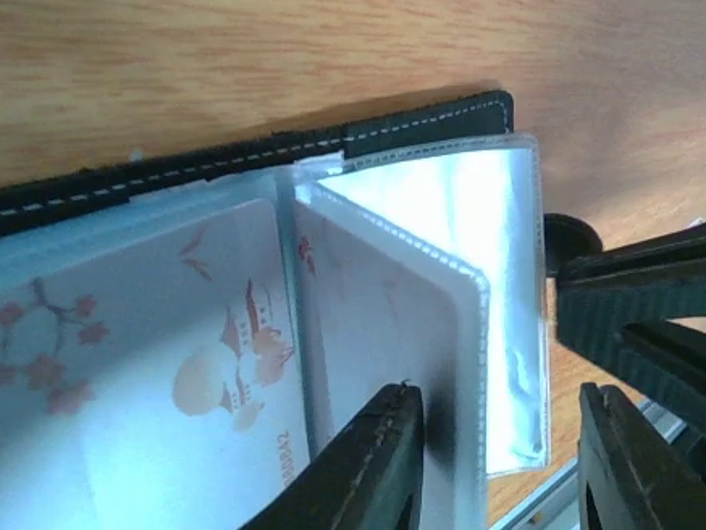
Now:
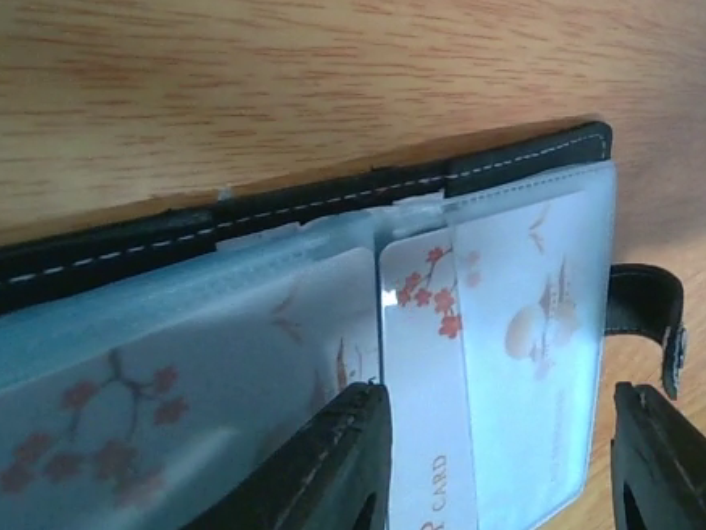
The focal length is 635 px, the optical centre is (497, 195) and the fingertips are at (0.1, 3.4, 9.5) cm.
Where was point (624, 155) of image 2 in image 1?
[526, 121]
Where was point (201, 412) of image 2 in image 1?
[120, 336]
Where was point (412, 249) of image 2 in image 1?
[314, 203]
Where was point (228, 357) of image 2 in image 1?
[143, 290]
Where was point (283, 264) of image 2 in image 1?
[191, 213]
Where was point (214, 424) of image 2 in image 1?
[133, 346]
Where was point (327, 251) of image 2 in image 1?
[231, 202]
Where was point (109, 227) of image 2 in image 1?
[29, 183]
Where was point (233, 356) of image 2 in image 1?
[147, 289]
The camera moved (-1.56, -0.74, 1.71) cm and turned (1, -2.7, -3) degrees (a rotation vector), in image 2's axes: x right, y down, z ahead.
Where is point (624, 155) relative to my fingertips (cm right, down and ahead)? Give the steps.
Same point in image 1: (526, 121)
Lens distortion: small
Without the rotation = (526, 121) rotated by (-1, 2.7, 3) degrees = (560, 134)
Disparity in x = 560 − 624 = -64 px
Pixels from centre = 560 − 497 = 63 px
Depth = (focal length × move right − pixels from centre × move ahead) / disparity = (635 × (-1.56) − 63 × 1.71) / (-64) = (-990.6 − 107.73) / (-64) = -1098.33 / (-64) = 17.2 cm
Right of the camera = (x − centre x) × depth / focal length = (624 − 497) × 17.2 / 635 = 3.4 cm
Down from the camera = (y − centre y) × depth / focal length = (155 − 195) × 17.2 / 635 = -1.1 cm
From the fingertips = (right, down, depth) − fingertips = (3.4, -1.1, 17.2) − (0.1, 3.4, 9.5) = (3.3, -4.5, 7.7) cm
Between the fingers? no
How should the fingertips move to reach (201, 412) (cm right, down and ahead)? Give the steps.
Same point in image 1: (120, 336)
Lens distortion: small
Without the rotation = (120, 336) rotated by (-1, 2.7, 3) degrees = (151, 325)
Disparity in y = 325 − 412 = -87 px
Pixels from centre = 325 − 195 = 130 px
Depth = (focal length × move down − pixels from centre × move ahead) / disparity = (635 × (-0.74) − 130 × 1.71) / (-87) = (-469.9 − 222.3) / (-87) = -692.2 / (-87) = 8.0 cm
Right of the camera = (x − centre x) × depth / focal length = (201 − 497) × 8.0 / 635 = -3.7 cm
Down from the camera = (y − centre y) × depth / focal length = (412 − 195) × 8.0 / 635 = 2.7 cm
From the fingertips = (right, down, depth) − fingertips = (-3.7, 2.7, 8.0) − (0.1, 3.4, 9.5) = (-3.8, -0.7, -1.5) cm
Between the fingers? maybe
